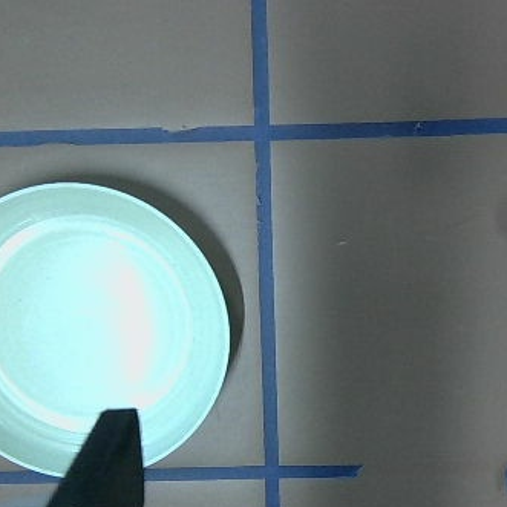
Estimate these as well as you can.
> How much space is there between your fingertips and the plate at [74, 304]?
35.6 centimetres
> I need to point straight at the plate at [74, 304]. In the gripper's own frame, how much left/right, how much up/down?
left 17.0 centimetres, down 5.9 centimetres
